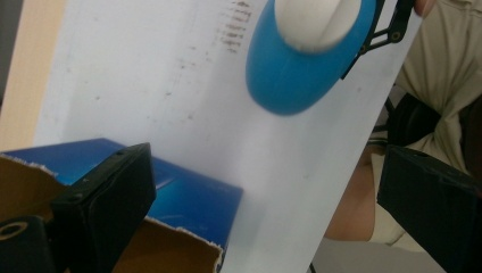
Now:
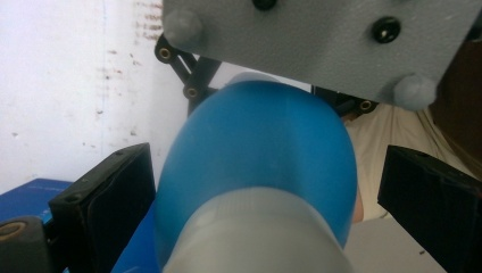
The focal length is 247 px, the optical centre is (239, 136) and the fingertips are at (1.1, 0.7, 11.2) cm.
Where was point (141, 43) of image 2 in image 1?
[217, 45]
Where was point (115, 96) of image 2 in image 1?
[184, 83]
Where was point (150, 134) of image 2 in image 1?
[204, 121]
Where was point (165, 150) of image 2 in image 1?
[215, 137]
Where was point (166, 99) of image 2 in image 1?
[225, 95]
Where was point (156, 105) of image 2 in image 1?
[216, 97]
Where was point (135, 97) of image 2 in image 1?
[201, 87]
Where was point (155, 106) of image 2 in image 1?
[214, 98]
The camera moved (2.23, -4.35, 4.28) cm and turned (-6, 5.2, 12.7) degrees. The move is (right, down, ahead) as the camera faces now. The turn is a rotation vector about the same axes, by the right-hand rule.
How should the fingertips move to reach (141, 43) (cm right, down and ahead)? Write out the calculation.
Match in image 1: (217, 45)
Lens distortion: small
Without the rotation = (217, 45) rotated by (6, -5.2, -12.7) degrees = (169, 23)
Parallax in x = 169 - 141 = 28 px
Pixels from centre = 169 - 239 = -70 px
Depth = (focal length * move right - pixels from centre * move ahead) / parallax = (247 * 2.23 - (-70) * 4.28) / 28 = (550.81 - (-299.6)) / 28 = 850.41 / 28 = 30.4 cm
Right of the camera = (x - centre x) * depth / focal length = (141 - 239) * 30.4 / 247 = -12.1 cm
Down from the camera = (y - centre y) * depth / focal length = (43 - 136) * 30.4 / 247 = -11.4 cm
From the fingertips = (right, down, depth) - fingertips = (-12.1, -11.4, 30.4) - (1.1, 0.7, 11.2) = (-13.2, -12.1, 19.2) cm
Is that point where the fingertips would close? no
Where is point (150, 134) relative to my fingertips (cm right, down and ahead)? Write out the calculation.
Match in image 1: (204, 121)
Lens distortion: small
Without the rotation = (204, 121) rotated by (6, -5.2, -12.7) degrees = (175, 105)
Parallax in y = 105 - 134 = -29 px
Pixels from centre = 105 - 136 = -31 px
Depth = (focal length * move down - pixels from centre * move ahead) / parallax = (247 * (-4.35) - (-31) * 4.28) / (-29) = (-1074.45 - (-132.68)) / (-29) = -941.77 / (-29) = 32.5 cm
Right of the camera = (x - centre x) * depth / focal length = (150 - 239) * 32.5 / 247 = -11.7 cm
Down from the camera = (y - centre y) * depth / focal length = (134 - 136) * 32.5 / 247 = -0.3 cm
From the fingertips = (right, down, depth) - fingertips = (-11.7, -0.3, 32.5) - (1.1, 0.7, 11.2) = (-12.8, -1.0, 21.3) cm
Is that point where the fingertips would close? no
